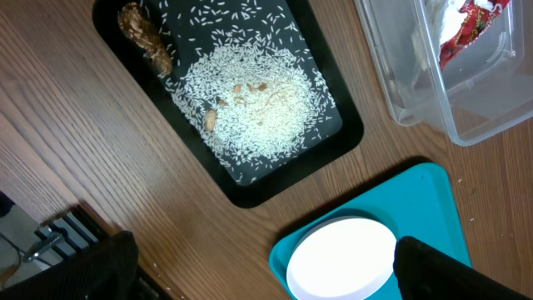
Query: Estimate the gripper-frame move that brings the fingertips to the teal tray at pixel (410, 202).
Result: 228 mm to the right, 192 mm down and 281 mm forward
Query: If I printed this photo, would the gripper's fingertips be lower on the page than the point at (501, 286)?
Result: No
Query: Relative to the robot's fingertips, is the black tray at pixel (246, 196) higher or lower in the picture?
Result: Higher
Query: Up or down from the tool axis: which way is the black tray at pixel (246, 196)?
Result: Down
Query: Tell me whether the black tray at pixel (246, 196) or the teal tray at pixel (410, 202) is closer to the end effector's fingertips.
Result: The black tray
